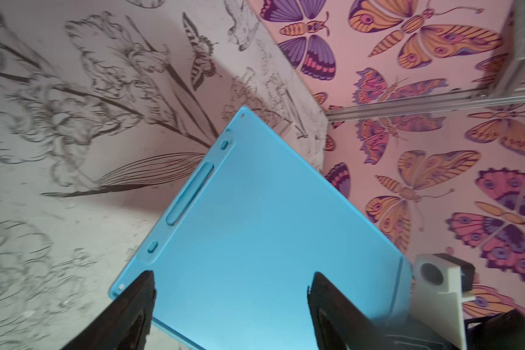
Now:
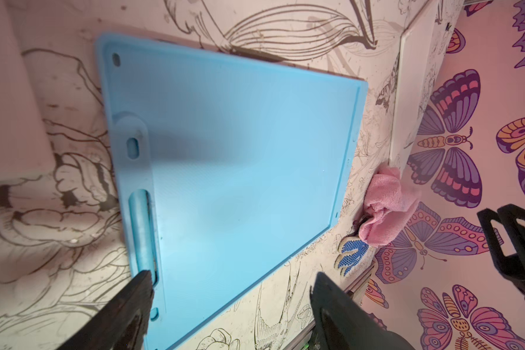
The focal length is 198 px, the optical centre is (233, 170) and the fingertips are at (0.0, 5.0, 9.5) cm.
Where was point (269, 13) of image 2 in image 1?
[132, 164]
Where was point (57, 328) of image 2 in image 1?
out of view
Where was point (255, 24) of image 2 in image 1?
[120, 172]
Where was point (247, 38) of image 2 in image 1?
[114, 180]
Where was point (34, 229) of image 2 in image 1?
out of view
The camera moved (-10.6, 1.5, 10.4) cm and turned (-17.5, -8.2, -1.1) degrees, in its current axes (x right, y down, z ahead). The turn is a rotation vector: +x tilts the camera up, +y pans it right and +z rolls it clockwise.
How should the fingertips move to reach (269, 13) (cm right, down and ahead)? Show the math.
In image 1: (132, 164)
Lens distortion: small
Without the rotation = (132, 164) rotated by (17.5, 8.2, 1.1) degrees = (162, 101)
Parallax in x = 162 − 269 = -107 px
Pixels from centre = 162 − 233 = -71 px
Depth = (focal length × move right − pixels from centre × move ahead) ÷ parallax = (198 × (-10.6) − (-71) × 10.4) ÷ (-107) = (-2098.8 − (-738.4)) ÷ (-107) = -1360.4 ÷ (-107) = 12.7 cm
Right of the camera ≈ 2.3 cm
Down from the camera ≈ -9.5 cm
From the fingertips = (right, down, depth) − fingertips = (2.3, -9.5, 12.7) − (0.0, 5.0, 9.5) = (2.3, -14.5, 3.2) cm
Would closing now pinch that exact spot? no
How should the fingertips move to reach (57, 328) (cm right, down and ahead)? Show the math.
In image 1: out of view, so can't triangulate
Estimated depth ≈ 9.8 cm
Right of the camera ≈ -8.8 cm
Down from the camera ≈ 7.4 cm
From the fingertips = (right, down, depth) − fingertips = (-8.8, 7.4, 9.8) − (0.0, 5.0, 9.5) = (-8.8, 2.4, 0.3) cm
Would closing now pinch that exact spot? no
